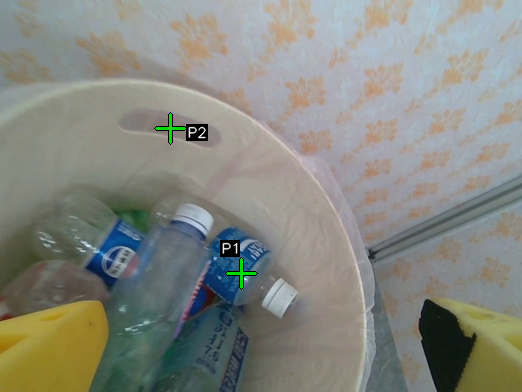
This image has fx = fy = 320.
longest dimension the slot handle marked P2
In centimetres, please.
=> It measures roughly 8.5 cm.
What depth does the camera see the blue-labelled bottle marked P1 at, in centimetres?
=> About 28.0 cm from the camera.
